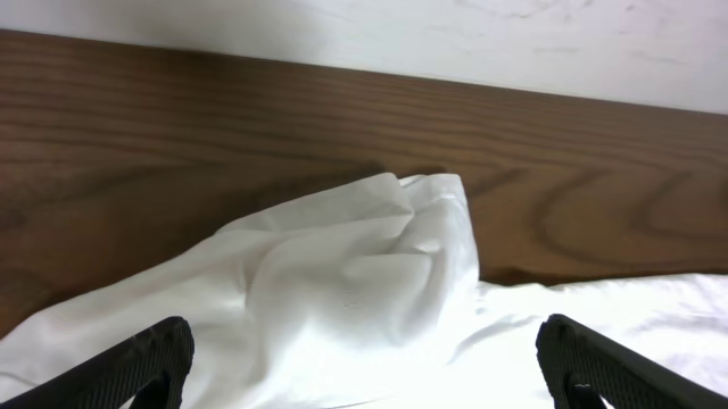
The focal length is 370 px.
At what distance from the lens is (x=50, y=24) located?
169 mm

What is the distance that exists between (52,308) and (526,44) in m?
0.278

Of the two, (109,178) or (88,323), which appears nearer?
(88,323)

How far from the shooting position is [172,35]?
0.609 feet

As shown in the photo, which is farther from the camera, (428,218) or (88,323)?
(428,218)

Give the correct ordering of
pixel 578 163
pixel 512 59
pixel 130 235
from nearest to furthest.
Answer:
pixel 130 235
pixel 512 59
pixel 578 163

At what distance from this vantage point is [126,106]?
0.176 m

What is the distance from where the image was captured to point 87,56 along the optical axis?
17.6 cm

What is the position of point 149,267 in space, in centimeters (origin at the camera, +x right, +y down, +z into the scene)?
(-9.5, 2.7, 16.0)

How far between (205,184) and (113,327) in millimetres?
71

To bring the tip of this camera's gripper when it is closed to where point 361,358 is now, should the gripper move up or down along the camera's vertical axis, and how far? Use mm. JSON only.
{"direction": "down", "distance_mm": 32}

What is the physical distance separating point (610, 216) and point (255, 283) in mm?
265

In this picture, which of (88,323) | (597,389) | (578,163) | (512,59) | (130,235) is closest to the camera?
(597,389)

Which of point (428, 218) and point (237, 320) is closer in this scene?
point (237, 320)

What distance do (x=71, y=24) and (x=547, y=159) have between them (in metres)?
0.295

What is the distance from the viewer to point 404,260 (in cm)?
17.2

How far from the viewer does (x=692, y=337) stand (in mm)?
274

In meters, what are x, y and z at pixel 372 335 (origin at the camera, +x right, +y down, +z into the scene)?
(0.002, 0.056, 0.159)

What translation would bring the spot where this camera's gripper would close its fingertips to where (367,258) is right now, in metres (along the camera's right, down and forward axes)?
(0.001, -0.010, 0.073)

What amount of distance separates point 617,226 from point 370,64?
222mm

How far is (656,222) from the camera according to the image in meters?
0.300

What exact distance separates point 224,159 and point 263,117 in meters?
0.032

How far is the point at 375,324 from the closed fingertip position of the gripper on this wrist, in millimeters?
68

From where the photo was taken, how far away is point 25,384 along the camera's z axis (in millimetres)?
131

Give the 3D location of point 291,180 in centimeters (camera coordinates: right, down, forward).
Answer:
(-4.0, -1.3, 19.6)

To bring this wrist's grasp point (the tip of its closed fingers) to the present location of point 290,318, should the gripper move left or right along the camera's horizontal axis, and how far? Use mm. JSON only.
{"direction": "left", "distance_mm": 30}

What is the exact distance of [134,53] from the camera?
185 mm
